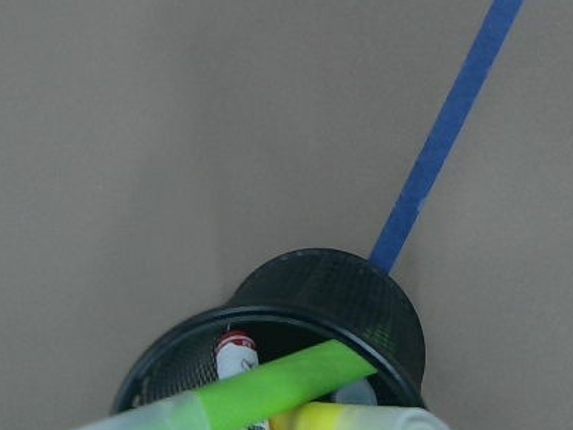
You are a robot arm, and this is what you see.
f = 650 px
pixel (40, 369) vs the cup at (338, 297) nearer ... cup at (338, 297)
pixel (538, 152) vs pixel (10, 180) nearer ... pixel (538, 152)
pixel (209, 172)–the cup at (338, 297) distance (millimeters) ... 89
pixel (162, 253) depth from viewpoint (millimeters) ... 277
